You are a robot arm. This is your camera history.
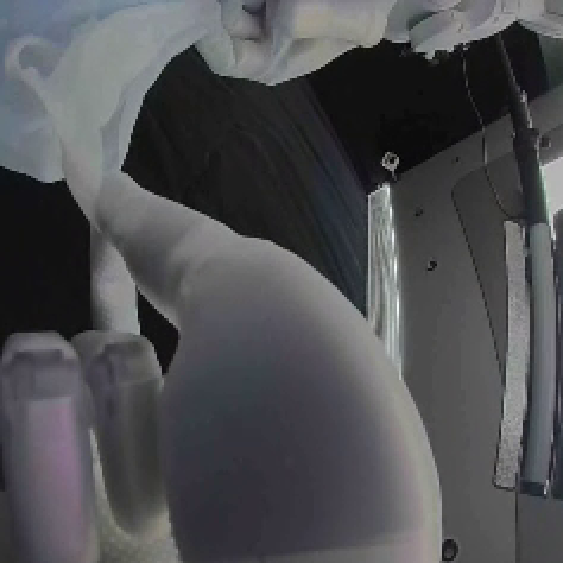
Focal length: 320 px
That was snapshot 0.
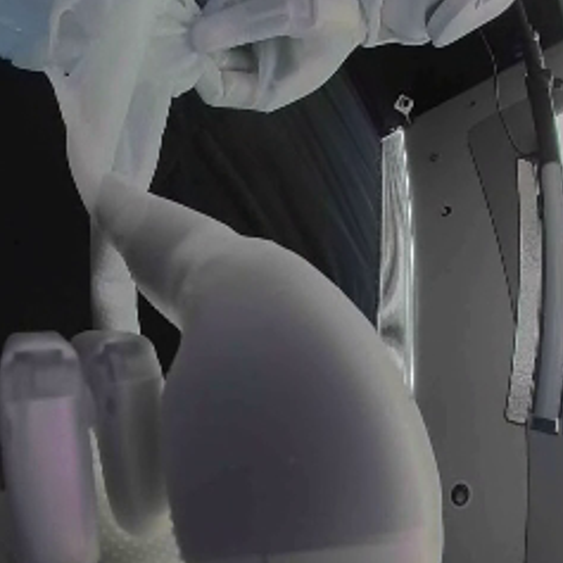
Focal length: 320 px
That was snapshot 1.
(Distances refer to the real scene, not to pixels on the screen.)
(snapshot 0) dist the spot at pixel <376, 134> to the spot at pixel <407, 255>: 1.01 meters
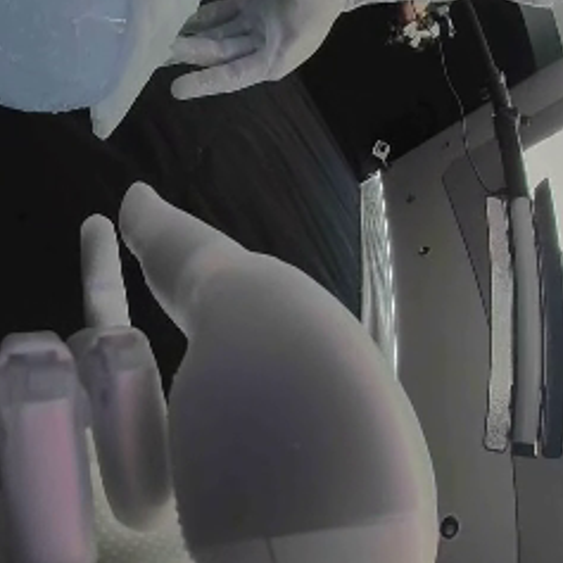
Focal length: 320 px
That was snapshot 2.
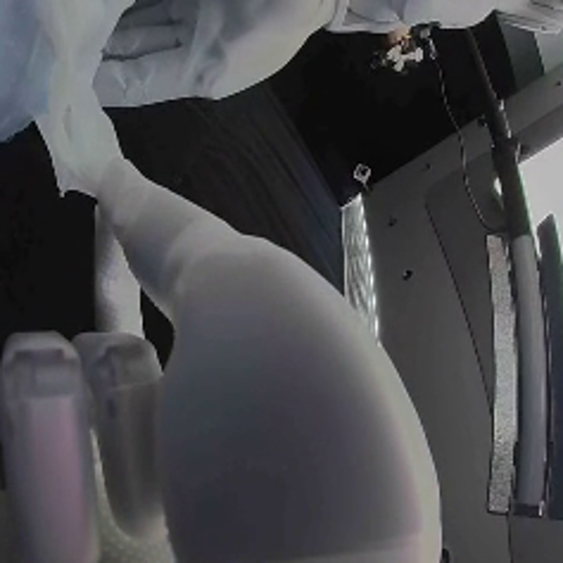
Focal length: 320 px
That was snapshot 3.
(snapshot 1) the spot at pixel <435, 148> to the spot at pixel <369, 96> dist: 0.71 meters
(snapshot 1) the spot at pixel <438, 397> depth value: 1.51 meters
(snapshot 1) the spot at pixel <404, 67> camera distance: 2.61 meters
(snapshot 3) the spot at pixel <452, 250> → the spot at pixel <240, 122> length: 1.52 meters
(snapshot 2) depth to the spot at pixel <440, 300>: 1.92 meters
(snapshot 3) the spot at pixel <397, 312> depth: 2.10 meters
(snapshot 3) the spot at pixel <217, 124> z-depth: 1.44 meters
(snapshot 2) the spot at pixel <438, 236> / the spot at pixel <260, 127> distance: 1.42 meters
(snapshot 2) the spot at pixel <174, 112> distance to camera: 1.05 meters
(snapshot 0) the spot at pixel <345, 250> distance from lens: 2.15 meters
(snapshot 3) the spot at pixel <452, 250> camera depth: 2.09 meters
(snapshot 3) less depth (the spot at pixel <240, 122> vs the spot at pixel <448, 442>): the spot at pixel <448, 442>
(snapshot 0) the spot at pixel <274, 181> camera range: 1.49 meters
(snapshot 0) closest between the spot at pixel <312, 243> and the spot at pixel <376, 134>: the spot at pixel <312, 243>
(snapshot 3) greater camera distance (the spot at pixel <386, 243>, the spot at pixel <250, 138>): the spot at pixel <386, 243>
